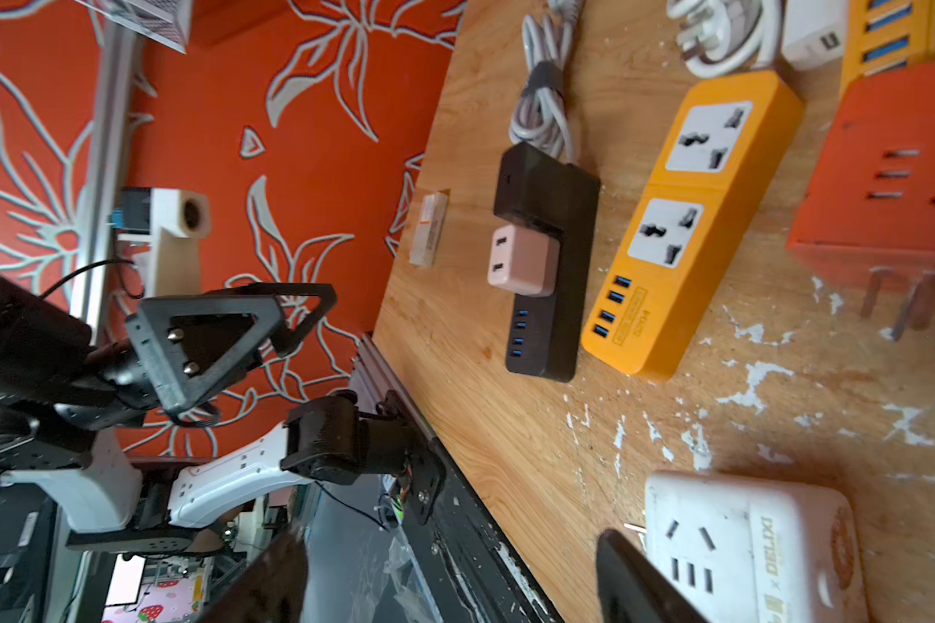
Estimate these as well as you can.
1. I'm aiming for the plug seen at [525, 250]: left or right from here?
right
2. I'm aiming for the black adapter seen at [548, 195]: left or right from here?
right
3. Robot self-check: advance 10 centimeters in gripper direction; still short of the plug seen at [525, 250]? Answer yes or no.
yes
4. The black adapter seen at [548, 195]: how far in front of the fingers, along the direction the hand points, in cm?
23.2
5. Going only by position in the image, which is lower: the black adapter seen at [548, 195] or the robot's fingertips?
the robot's fingertips
